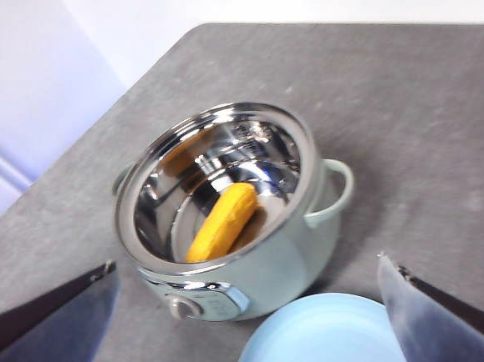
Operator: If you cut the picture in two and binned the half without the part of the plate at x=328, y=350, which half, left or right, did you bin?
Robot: left
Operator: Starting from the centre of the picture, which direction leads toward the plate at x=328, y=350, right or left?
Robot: right
